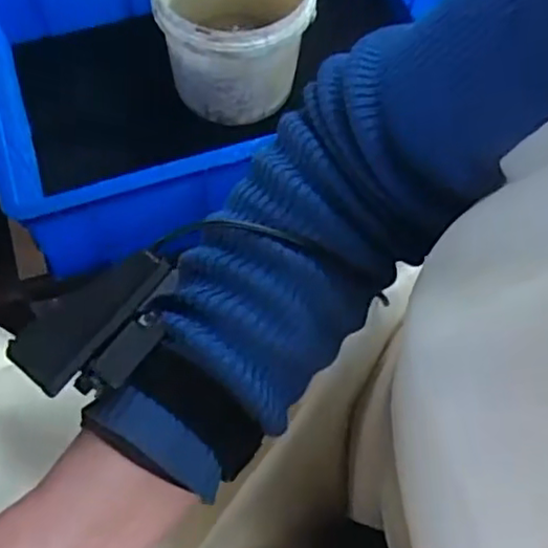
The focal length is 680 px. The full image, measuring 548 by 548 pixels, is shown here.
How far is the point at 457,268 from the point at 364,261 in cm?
8.1

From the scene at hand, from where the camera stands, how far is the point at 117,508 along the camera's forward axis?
0.265m

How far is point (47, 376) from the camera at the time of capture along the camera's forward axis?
0.267 meters

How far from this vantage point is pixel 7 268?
679 mm

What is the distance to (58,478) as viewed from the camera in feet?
0.887

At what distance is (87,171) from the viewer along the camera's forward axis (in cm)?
76.4

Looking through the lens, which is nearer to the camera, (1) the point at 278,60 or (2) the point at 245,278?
(2) the point at 245,278

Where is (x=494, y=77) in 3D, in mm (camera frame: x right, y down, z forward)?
(78, -71, 243)

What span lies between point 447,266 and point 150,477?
14.1cm

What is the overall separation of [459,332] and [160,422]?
128 millimetres

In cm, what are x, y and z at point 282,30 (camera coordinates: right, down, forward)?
(0.8, -23.0, 63.3)

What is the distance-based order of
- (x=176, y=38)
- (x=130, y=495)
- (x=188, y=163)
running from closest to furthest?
(x=130, y=495), (x=188, y=163), (x=176, y=38)

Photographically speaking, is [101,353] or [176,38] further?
[176,38]

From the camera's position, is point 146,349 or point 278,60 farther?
point 278,60

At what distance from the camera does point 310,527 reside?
1.388ft

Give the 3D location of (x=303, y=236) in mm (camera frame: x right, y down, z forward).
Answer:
(13, -17, 302)

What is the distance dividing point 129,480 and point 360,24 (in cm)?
79.8

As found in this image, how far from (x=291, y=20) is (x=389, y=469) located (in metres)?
0.438

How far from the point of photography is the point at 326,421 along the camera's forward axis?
421 millimetres

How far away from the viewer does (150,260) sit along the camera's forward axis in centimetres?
27.8

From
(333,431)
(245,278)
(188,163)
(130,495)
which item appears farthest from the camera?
(188,163)

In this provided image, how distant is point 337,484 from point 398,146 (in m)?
0.234

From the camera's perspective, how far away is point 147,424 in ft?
0.902
